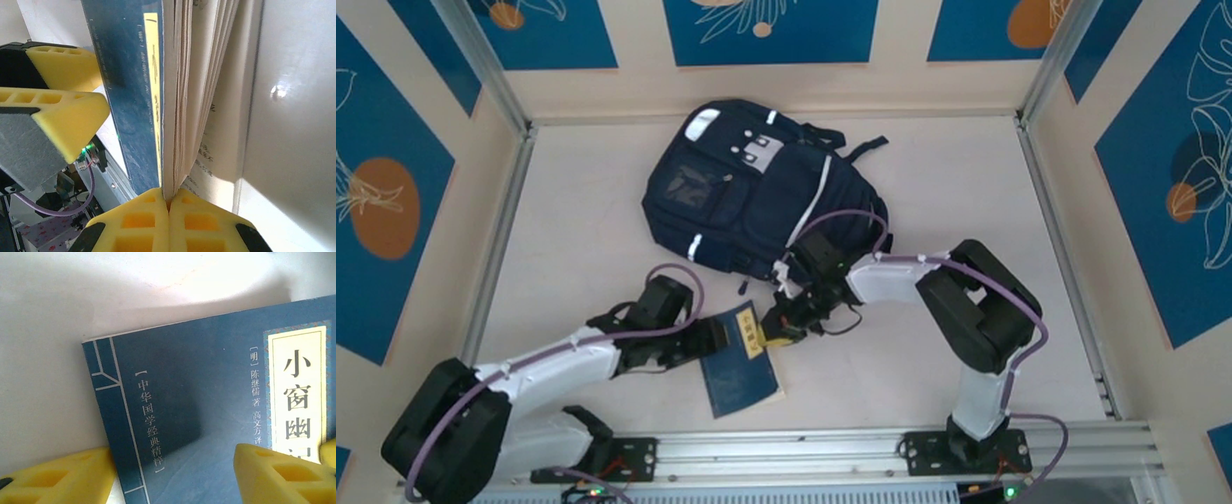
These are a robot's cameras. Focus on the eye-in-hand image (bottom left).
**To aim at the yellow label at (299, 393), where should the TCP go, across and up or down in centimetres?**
7 cm to the right, 2 cm up.

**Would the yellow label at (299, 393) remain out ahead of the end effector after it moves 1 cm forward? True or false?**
True.

